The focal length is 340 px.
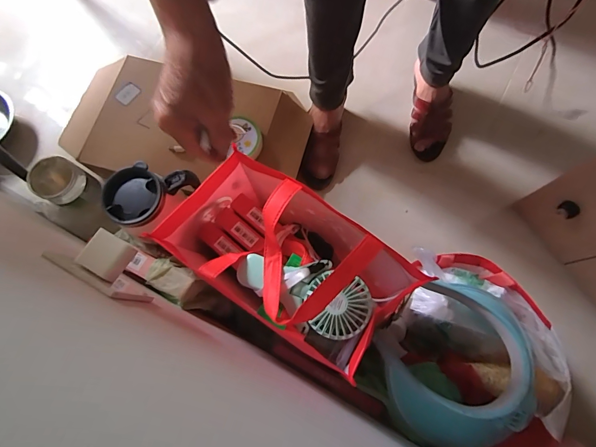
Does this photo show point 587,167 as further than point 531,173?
No

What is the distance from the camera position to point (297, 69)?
2.943 ft

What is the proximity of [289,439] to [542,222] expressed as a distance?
2.585 feet

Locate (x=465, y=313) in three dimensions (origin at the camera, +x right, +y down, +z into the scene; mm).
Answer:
(256, 138, 527)

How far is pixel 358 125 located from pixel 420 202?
22.4 centimetres

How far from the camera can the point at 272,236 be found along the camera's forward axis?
435 millimetres

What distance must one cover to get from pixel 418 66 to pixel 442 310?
507 millimetres

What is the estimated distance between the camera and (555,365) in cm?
49.2

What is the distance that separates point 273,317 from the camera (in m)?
0.39

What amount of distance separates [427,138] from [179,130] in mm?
595

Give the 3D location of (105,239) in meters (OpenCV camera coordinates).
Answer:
(-0.199, 0.016, 0.356)

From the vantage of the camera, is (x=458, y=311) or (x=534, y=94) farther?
(x=534, y=94)

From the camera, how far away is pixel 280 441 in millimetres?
893

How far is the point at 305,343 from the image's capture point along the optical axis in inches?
15.08

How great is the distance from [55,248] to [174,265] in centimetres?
38.8

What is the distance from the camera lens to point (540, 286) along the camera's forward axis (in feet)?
2.33

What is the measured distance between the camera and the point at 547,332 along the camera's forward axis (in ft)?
1.69

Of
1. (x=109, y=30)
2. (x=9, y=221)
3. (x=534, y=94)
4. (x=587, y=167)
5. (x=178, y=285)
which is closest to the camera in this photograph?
(x=178, y=285)

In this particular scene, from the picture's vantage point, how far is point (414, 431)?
0.48 metres

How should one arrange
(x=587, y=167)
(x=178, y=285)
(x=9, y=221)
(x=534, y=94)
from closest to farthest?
(x=178, y=285) → (x=587, y=167) → (x=9, y=221) → (x=534, y=94)

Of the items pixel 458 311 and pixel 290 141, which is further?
pixel 290 141

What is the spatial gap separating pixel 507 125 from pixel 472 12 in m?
0.30

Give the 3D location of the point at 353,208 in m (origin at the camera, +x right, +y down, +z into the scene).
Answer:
(0.116, -0.032, 0.722)
